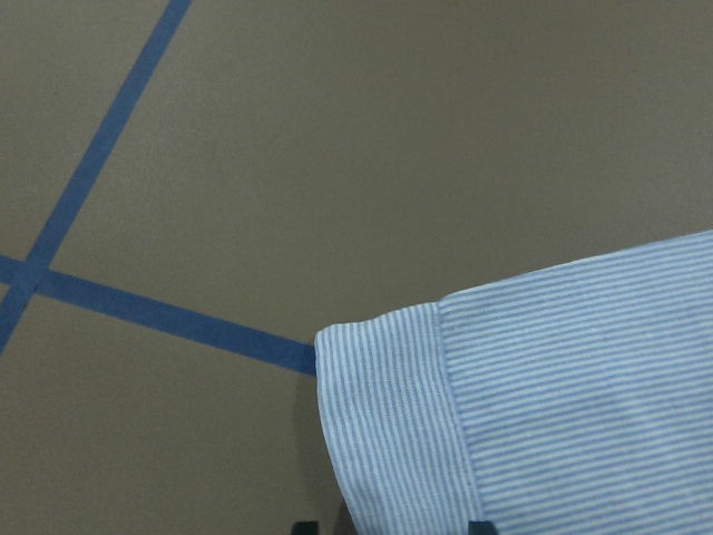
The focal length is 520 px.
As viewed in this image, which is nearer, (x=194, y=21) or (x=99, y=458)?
(x=99, y=458)

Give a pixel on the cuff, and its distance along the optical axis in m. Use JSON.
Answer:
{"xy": [384, 428], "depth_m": 0.161}

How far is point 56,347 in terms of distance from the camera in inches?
7.19

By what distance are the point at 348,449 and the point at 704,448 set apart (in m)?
0.112

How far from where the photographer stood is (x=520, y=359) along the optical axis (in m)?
0.173

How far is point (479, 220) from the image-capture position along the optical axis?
19.6 cm

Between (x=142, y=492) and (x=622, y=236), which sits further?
(x=622, y=236)

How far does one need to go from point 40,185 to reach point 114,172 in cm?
2.9

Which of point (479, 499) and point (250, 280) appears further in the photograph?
point (250, 280)

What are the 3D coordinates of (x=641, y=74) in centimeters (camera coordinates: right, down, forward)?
(12.0, -8.3, 21.9)

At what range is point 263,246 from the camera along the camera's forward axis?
194 mm

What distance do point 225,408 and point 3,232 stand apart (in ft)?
0.373

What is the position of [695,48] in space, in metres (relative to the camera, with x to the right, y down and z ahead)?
(0.146, -0.096, 0.223)

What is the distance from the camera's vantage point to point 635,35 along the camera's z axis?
226 mm

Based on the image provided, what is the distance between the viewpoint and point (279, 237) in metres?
0.196

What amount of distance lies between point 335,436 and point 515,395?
2.35 inches

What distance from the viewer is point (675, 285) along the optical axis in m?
0.183

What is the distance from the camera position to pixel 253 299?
0.614 feet
